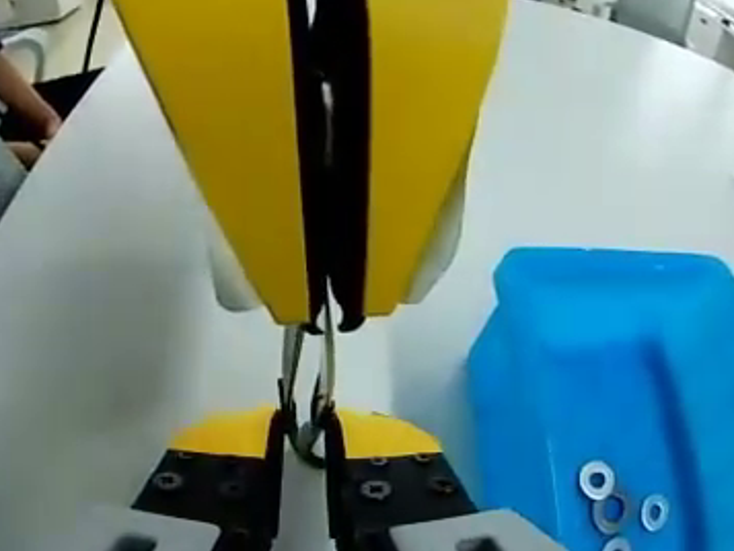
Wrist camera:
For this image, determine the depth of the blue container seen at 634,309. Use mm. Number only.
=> 157
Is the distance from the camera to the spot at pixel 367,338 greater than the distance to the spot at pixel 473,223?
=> no
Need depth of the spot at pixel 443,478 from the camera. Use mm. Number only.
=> 80
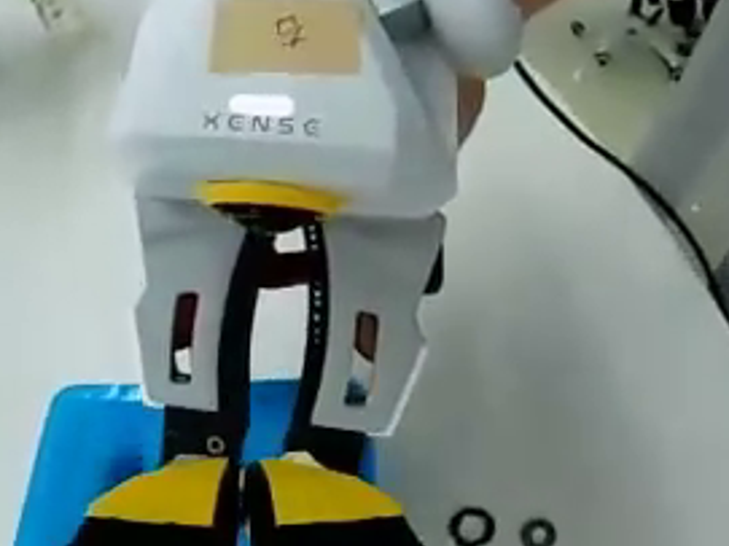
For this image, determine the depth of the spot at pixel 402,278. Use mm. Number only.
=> 153
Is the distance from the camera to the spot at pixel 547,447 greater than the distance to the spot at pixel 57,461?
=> yes
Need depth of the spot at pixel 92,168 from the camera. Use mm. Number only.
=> 393
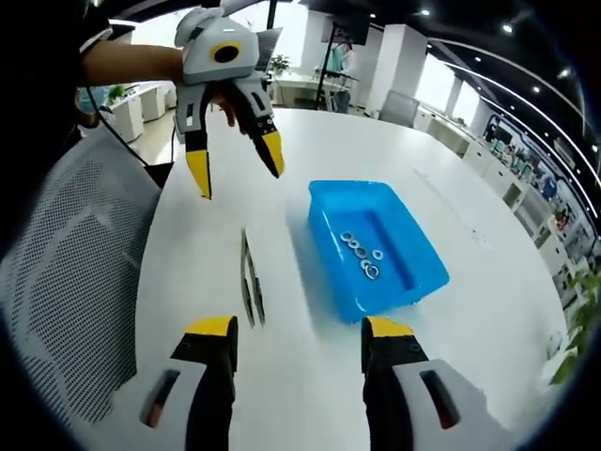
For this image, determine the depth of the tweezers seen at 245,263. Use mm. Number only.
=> 209
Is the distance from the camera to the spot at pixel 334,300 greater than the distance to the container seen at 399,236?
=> no
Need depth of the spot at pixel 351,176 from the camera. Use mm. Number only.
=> 369
